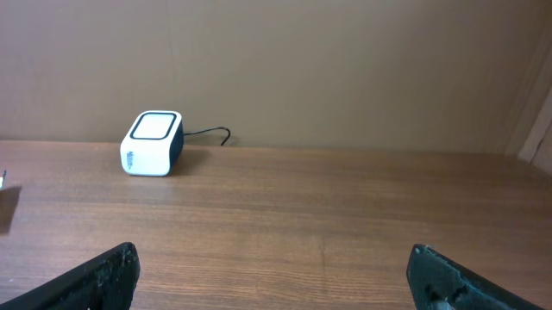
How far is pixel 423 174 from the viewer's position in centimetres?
54.3

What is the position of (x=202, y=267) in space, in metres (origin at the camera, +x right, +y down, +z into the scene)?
(-0.082, 0.132, 0.323)

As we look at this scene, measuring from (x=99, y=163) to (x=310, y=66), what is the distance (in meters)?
0.463

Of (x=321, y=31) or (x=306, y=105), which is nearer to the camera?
(x=321, y=31)

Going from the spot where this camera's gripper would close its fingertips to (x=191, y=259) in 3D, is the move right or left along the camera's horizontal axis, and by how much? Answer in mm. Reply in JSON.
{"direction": "left", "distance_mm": 98}

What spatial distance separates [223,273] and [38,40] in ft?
2.008

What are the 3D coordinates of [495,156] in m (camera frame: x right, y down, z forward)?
(0.504, 0.005, 0.629)

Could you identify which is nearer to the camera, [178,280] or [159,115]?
[178,280]

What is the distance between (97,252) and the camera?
1.111ft

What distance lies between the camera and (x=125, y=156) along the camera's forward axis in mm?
491

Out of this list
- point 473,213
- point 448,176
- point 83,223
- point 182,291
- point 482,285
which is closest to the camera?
point 482,285

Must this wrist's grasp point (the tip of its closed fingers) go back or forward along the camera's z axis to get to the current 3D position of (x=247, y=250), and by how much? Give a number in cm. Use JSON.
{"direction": "forward", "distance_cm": 25.4}

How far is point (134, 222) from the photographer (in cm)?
39.0

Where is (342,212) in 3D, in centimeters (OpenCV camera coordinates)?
(10.6, 8.9, 42.6)

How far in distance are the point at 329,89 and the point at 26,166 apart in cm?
61.7

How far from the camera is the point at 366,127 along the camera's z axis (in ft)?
2.052

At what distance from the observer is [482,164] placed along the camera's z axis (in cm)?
58.7

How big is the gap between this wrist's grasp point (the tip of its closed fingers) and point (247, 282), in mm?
238

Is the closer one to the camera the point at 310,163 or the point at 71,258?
the point at 71,258

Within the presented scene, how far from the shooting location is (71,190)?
1.504 feet

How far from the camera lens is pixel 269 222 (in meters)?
0.399

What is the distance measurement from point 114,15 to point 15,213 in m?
0.388

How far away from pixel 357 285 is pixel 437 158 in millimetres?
429

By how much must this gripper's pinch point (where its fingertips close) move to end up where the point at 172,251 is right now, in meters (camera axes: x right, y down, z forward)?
(-0.125, 0.086, 0.248)

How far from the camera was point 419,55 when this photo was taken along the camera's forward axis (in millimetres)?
558

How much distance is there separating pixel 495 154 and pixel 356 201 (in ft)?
1.401

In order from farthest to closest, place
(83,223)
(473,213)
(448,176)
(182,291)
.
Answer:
(448,176), (473,213), (83,223), (182,291)
